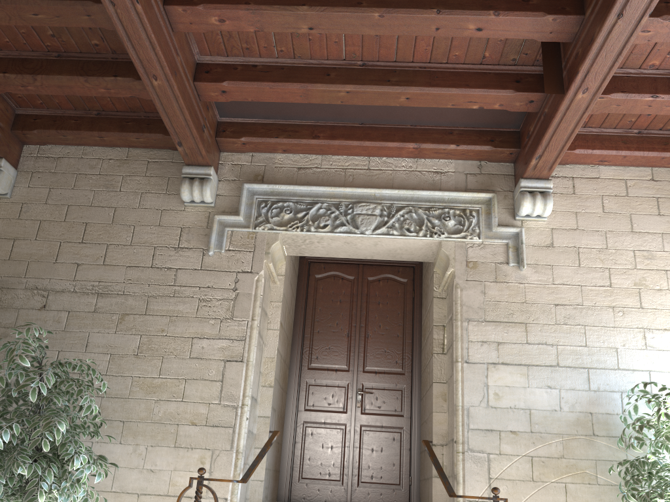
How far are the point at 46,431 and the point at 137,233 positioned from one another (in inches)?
63.4

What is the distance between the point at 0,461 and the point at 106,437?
825 millimetres

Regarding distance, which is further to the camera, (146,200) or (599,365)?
(146,200)

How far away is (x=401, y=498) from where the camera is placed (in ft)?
14.6

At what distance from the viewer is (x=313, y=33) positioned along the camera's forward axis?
3287mm

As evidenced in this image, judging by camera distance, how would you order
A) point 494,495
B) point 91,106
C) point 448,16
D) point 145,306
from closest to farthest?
point 448,16 → point 494,495 → point 145,306 → point 91,106

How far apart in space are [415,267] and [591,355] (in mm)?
1827

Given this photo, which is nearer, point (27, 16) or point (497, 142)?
point (27, 16)

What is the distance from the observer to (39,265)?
3.94 metres

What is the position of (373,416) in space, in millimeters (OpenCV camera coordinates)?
(309, 1121, 4678)

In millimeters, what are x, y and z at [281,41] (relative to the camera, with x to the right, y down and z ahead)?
(-313, -1373, 3362)

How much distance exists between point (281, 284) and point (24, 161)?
6.80 feet

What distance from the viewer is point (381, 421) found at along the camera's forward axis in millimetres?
4665

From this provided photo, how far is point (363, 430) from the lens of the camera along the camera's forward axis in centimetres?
465

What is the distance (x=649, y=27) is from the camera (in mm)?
2865

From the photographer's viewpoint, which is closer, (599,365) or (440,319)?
(599,365)

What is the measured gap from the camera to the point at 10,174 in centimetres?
411

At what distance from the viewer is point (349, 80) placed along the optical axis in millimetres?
3447

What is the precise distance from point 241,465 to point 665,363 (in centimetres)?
266

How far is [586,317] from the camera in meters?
3.68

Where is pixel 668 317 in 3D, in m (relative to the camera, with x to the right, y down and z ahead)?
(2.11, 0.25, 3.67)

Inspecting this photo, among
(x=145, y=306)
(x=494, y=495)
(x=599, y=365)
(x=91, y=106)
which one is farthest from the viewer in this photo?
(x=91, y=106)

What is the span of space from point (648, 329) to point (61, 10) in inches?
152
